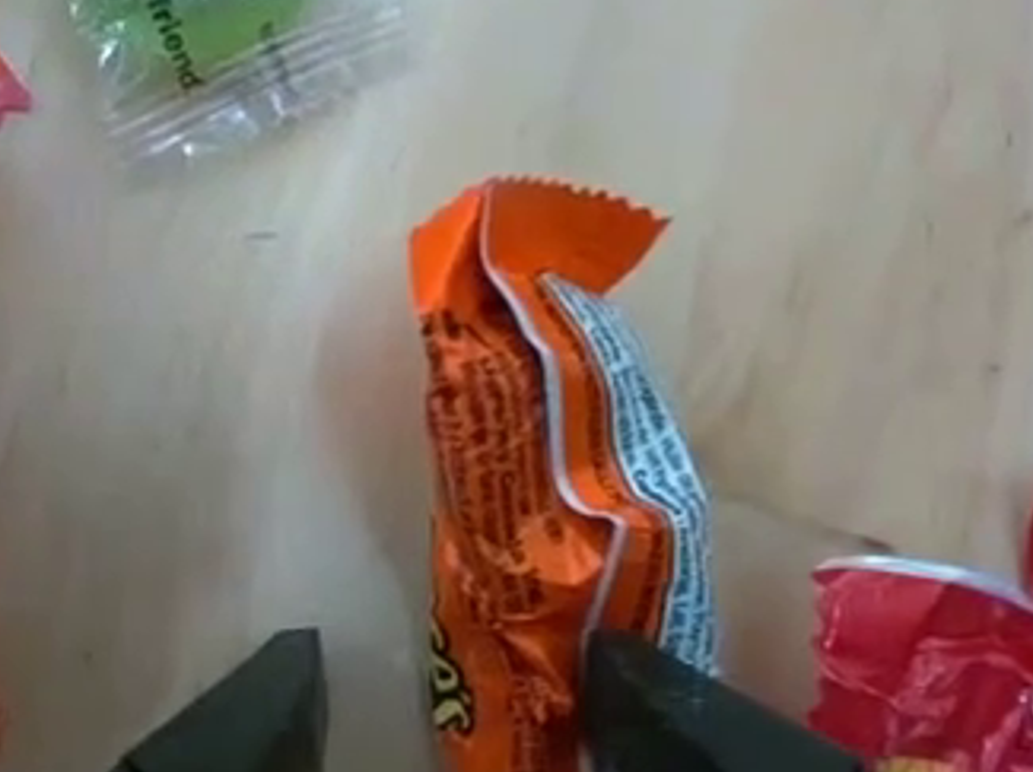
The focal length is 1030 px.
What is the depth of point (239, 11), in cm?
11.3
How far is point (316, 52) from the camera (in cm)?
11.8
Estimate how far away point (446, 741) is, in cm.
11.0
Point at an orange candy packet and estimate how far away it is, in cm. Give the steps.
Position in the image: (564, 649)
Endpoints: (432, 564), (708, 550)
Apparent size = √((708 − 432)² + (564 − 550)²) = 276 px
Actual size ≈ 2.7 cm
Distance = focal length × actual size / apparent size = 1030 × 2.7 / 276 = 10.1 cm
